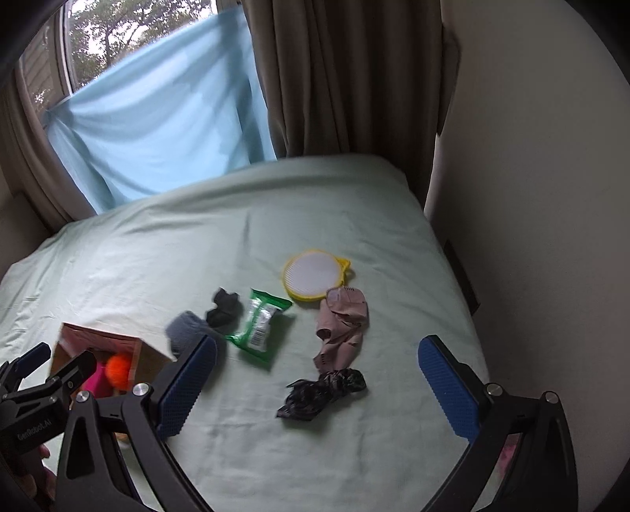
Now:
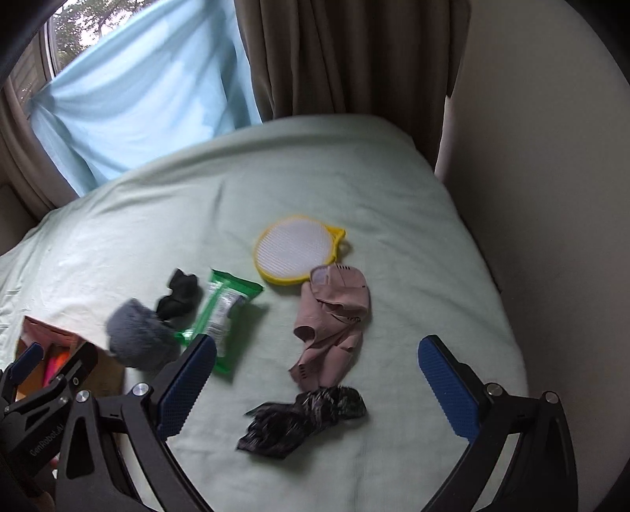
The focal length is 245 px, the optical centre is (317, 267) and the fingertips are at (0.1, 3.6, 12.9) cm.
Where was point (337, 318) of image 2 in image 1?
[345, 323]
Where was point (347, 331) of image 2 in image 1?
[352, 332]
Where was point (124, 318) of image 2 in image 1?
[184, 325]
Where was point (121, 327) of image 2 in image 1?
[183, 332]
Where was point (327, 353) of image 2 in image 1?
[338, 347]
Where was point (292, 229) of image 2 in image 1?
[311, 260]
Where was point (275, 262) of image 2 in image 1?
[299, 284]
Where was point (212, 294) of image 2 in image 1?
[254, 307]
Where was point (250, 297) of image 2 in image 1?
[283, 310]
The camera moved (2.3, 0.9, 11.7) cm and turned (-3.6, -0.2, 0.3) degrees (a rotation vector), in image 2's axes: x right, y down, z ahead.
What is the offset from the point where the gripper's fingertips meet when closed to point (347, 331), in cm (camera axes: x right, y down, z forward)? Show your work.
In image 1: (352, 332)
Lens distortion: small
Corrected for the turn = (352, 332) rotated by (3.6, 0.2, -0.3) degrees = (353, 316)
Parallax in y = 316 - 331 = -15 px
Pixels from centre = 316 - 267 = 49 px
Depth = (focal length * move down - pixels from centre * move ahead) / parallax = (245 * 0.9 - 49 * 11.7) / (-15) = (220.5 - 573.3) / (-15) = -352.8 / (-15) = 23.5 cm
Right of the camera ≈ 3.0 cm
Down from the camera ≈ 6.4 cm
Offset = (right, down, depth) - fingertips = (3.0, 6.4, 23.5) - (0.1, 3.6, 12.9) = (2.9, 2.8, 10.6) cm
Would the fingertips close on that exact spot? no
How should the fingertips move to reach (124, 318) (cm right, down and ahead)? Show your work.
In image 1: (184, 325)
Lens distortion: too large to triangulate
Estimated depth ≈ 21.3 cm
Right of the camera ≈ -22.4 cm
Down from the camera ≈ 5.9 cm
Offset = (right, down, depth) - fingertips = (-22.4, 5.9, 21.3) - (0.1, 3.6, 12.9) = (-22.5, 2.3, 8.4) cm
Would the fingertips close on that exact spot? no
